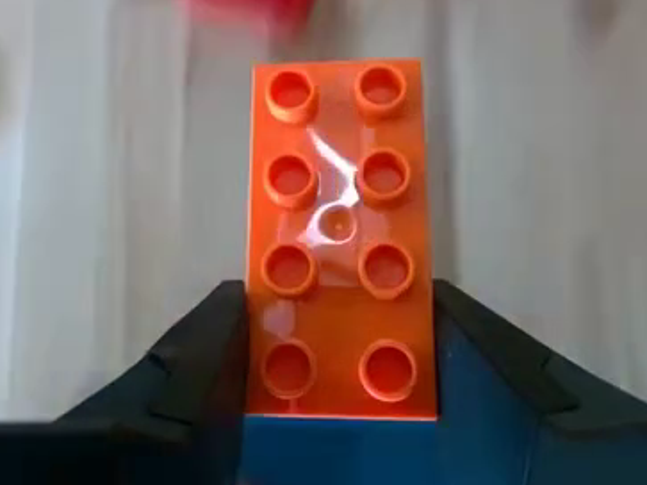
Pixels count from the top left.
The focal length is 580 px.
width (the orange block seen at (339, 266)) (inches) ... 1.2
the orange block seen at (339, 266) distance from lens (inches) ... 3.8
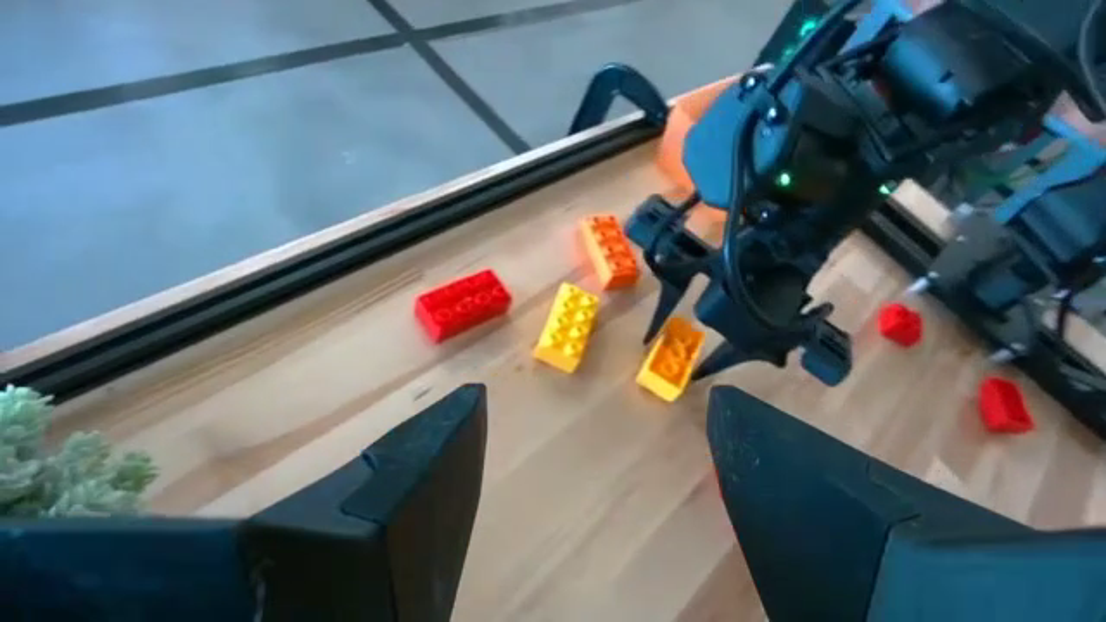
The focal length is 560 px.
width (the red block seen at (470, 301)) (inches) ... 1.3
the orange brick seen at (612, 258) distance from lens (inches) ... 18.5
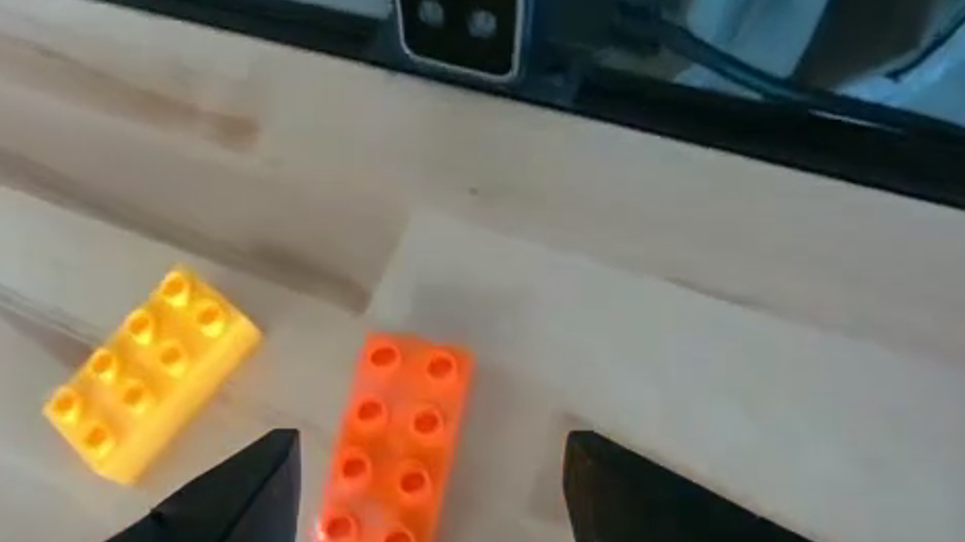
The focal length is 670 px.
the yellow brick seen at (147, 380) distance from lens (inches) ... 8.0
